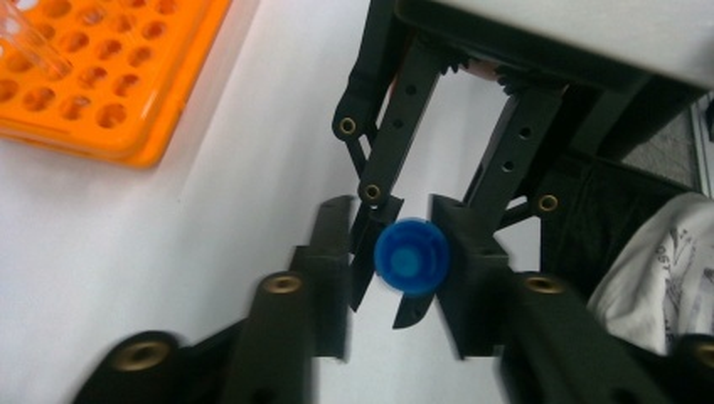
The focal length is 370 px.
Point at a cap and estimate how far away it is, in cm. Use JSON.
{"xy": [411, 256], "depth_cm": 9.0}
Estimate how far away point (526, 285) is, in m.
0.070
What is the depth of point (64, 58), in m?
0.227
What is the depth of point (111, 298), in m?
0.228
